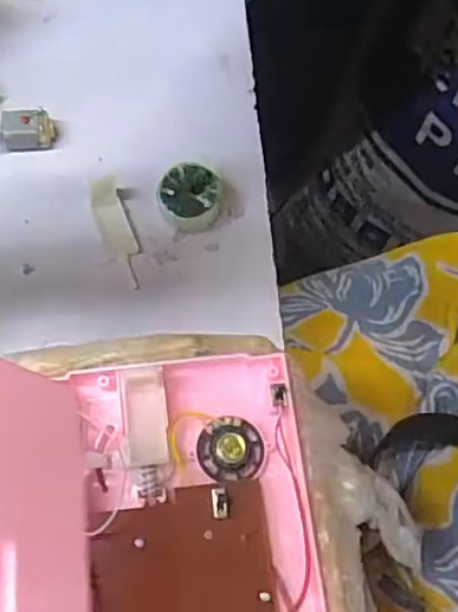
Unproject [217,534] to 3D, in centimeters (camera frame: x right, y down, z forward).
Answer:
(-0.5, 9.4, 27.3)

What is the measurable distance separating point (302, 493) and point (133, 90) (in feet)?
0.82

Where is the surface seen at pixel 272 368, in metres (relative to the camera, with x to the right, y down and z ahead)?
(0.019, 0.027, 0.295)

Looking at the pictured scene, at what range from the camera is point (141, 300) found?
0.34 m

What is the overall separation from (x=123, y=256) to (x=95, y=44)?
0.14 metres

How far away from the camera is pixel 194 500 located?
277 mm

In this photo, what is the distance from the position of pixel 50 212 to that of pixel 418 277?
0.777 feet

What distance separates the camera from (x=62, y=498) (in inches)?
6.12

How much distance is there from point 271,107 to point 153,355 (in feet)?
2.09

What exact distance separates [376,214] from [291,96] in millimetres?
187

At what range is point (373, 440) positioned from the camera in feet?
1.30

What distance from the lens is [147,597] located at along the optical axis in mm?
263

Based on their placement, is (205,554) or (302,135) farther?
(302,135)

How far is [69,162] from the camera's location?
368 mm

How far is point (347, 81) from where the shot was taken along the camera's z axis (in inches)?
33.13

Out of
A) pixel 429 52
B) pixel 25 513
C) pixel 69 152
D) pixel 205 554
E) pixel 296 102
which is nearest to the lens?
pixel 25 513

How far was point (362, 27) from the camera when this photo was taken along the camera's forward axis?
780mm

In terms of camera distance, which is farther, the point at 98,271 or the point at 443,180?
the point at 443,180

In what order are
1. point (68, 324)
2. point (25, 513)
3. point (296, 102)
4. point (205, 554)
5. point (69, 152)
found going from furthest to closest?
point (296, 102) > point (69, 152) > point (68, 324) > point (205, 554) > point (25, 513)

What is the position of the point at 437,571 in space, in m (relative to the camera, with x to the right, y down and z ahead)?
(0.108, 0.138, 0.356)

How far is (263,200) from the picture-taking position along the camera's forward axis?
372 mm

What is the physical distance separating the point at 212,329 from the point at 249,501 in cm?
9.5

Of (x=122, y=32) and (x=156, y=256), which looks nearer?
(x=156, y=256)
